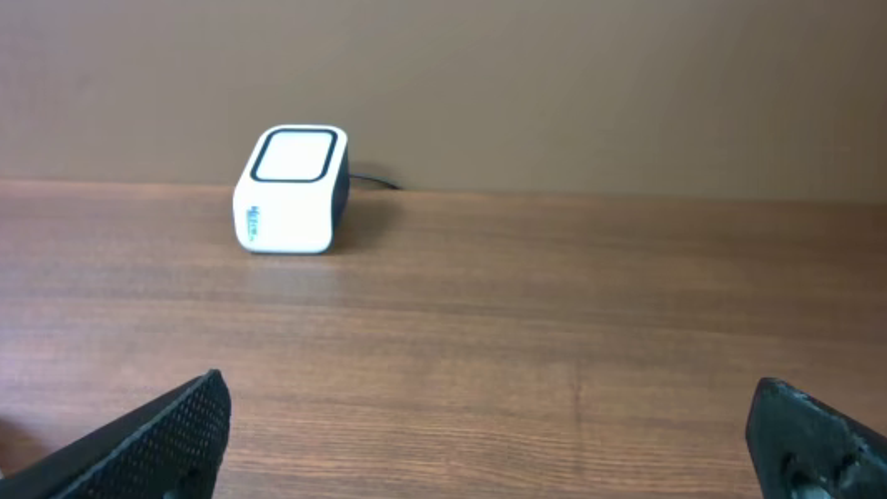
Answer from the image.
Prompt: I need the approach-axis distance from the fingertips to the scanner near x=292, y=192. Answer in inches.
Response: 14.7

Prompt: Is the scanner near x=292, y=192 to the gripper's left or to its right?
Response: left

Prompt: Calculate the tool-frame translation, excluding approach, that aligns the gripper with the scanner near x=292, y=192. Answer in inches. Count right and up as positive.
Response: (-7.1, -4.7)

